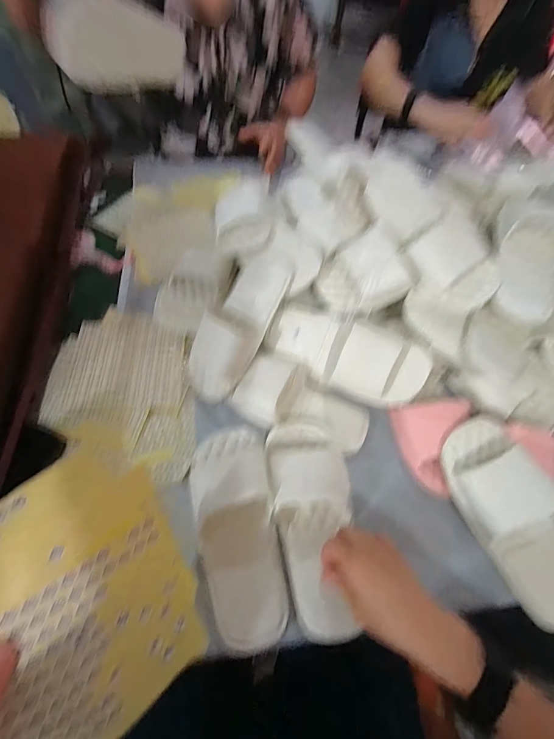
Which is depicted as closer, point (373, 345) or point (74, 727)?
point (74, 727)

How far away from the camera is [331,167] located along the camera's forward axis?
22.39 inches

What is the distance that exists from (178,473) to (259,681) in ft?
1.030

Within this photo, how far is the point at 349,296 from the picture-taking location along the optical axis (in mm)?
499

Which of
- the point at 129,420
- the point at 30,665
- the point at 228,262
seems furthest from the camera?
the point at 228,262

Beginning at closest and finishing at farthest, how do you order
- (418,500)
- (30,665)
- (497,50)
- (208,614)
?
(30,665)
(208,614)
(418,500)
(497,50)

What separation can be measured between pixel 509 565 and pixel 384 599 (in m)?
0.206

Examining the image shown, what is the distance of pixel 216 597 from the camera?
37.6 centimetres

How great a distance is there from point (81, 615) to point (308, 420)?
314mm

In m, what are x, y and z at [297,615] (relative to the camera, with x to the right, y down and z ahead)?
(0.022, 0.267, 0.373)

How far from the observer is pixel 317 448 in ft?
1.507

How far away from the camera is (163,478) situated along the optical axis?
1.472 feet

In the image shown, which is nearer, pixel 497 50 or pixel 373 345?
pixel 373 345

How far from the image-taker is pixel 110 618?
30.1cm

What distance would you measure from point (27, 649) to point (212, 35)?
1035 mm

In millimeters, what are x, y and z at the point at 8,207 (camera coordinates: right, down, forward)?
(-426, -257, 544)

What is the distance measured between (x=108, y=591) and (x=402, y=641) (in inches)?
10.06

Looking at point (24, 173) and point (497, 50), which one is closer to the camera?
point (24, 173)

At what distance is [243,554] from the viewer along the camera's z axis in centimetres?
39.7

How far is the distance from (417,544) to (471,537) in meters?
0.064

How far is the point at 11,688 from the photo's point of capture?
10.47 inches

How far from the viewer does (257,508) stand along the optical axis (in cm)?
41.8

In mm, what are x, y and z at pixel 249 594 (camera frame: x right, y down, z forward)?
(-30, 248, 379)
